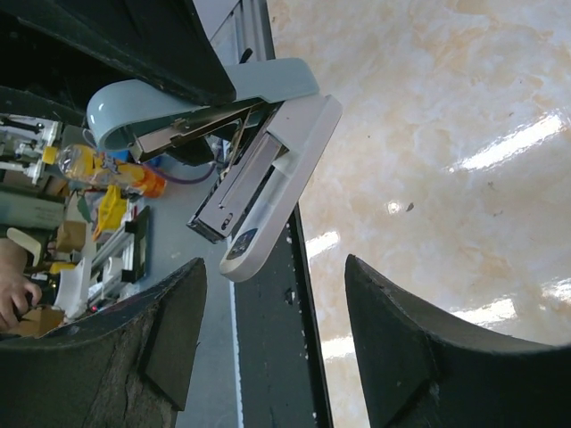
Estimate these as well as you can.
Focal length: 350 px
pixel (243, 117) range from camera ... 6 inches
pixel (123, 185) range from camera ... 27 inches
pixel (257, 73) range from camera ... 6 inches
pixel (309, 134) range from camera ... 7 inches
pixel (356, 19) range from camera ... 16 inches
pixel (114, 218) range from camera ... 134 inches
